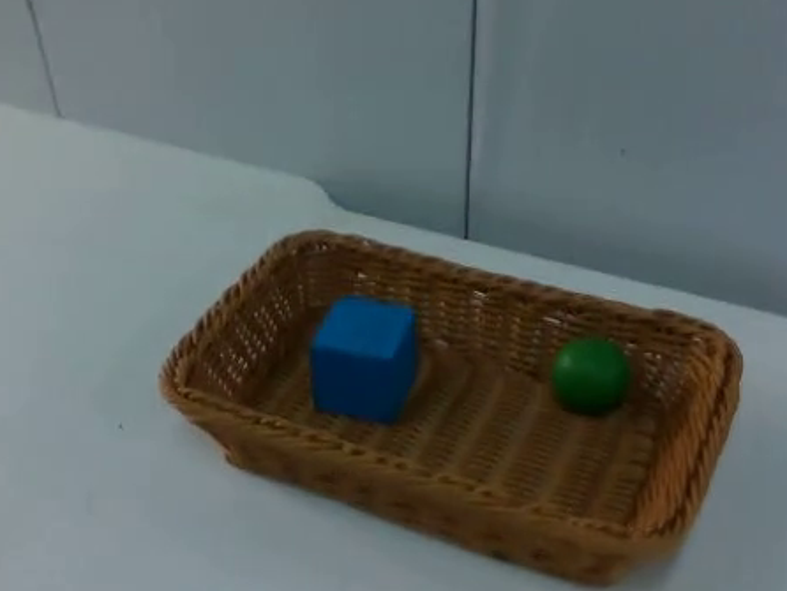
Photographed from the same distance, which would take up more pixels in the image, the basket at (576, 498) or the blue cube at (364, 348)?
the basket
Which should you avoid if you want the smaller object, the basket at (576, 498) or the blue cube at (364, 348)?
the basket
